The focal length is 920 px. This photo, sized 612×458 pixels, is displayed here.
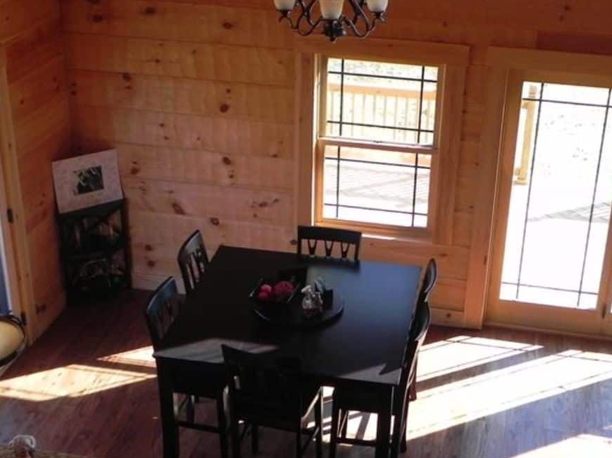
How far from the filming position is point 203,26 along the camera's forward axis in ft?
20.2

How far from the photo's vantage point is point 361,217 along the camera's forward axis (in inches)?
258

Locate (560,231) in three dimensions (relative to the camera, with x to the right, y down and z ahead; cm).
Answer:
(177, 2, 634)

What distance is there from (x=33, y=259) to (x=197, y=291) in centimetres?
160

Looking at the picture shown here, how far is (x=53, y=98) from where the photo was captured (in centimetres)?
634

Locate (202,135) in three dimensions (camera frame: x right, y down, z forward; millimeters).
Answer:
(-727, -662, 6485)

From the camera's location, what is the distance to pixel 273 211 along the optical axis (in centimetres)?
659

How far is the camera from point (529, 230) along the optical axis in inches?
251

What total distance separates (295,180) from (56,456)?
11.3 feet

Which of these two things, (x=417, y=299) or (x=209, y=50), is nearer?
(x=417, y=299)

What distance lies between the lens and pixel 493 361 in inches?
245

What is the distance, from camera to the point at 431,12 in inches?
228

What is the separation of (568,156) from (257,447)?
2792 millimetres

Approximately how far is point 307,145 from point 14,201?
1.95 meters

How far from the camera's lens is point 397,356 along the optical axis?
4.62 metres

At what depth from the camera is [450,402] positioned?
5802mm

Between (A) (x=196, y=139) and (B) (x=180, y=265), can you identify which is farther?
(A) (x=196, y=139)

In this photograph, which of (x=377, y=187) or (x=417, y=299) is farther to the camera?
(x=377, y=187)

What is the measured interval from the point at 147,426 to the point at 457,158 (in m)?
2.64

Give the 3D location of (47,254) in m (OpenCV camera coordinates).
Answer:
(-1.81, 0.18, 6.50)

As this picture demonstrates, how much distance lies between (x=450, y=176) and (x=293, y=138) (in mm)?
1105
